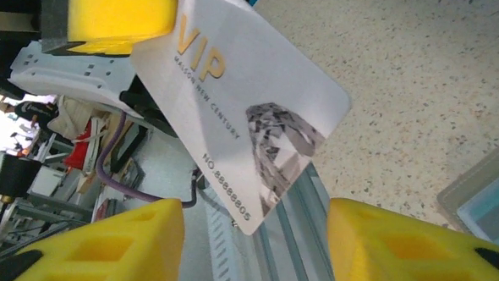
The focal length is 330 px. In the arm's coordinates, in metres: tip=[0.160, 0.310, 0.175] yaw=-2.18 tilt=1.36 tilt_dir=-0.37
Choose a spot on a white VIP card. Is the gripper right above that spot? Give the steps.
White VIP card: pixel (241, 98)
Going straight down, the gripper lands at: (254, 215)
Offset right in the picture: about 0.017 m (measured parallel to the ground, though from here the point appears left of the landing spot)
Offset up in the picture: about 0.021 m
Picture right, in the arm's axes = (cos(yaw), sin(yaw)) = (cos(-2.18), sin(-2.18)) = (-0.572, -0.820)
Picture up, in the arm's axes = (-sin(yaw), cos(yaw)) = (0.820, -0.572)
Move = offset right * picture right + offset up * picture up = 0.017 * (-0.572, -0.820) + 0.021 * (0.820, -0.572) = (0.007, -0.026) m
New position = tip + move = (0.160, 0.310) + (0.007, -0.026) = (0.167, 0.284) m
Length of the move = sqrt(0.007^2 + (-0.026)^2) = 0.027 m
Lined up (within 0.02 m)? 0.027 >= 0.02, so no
